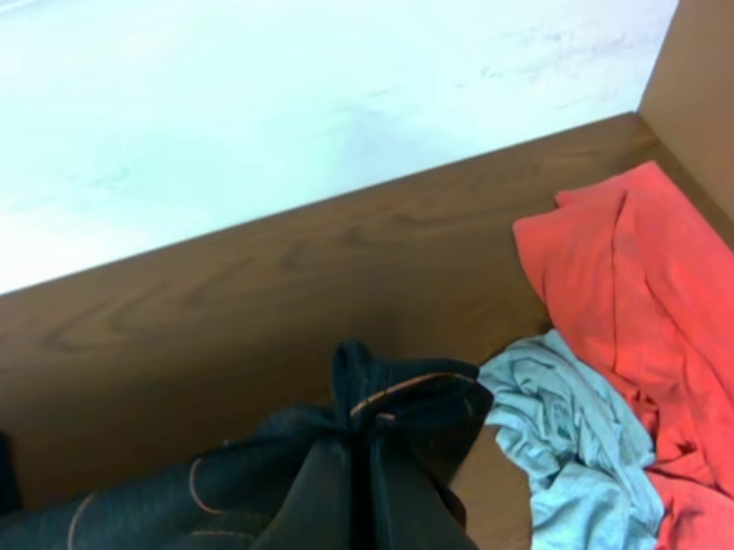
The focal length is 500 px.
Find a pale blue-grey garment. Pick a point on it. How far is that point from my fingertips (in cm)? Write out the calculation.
Where the fingertips would meet: at (356, 455), depth ≈ 9.5 cm
Pale blue-grey garment: at (574, 437), depth ≈ 47.3 cm
Forward = object depth − fingertip depth = 47.3 − 9.5 = 37.8 cm
Right of the fingertips ≈ 20.8 cm
Down from the fingertips ≈ 12.3 cm
Straight-line distance = √(forward² + right² + down²) = √(37.8² + 20.8² + 12.3²) = 44.9 cm
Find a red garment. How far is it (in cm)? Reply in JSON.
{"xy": [665, 318], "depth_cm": 53.1}
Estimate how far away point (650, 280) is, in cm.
55.9
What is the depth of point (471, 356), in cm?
56.1
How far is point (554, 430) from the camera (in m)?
0.473
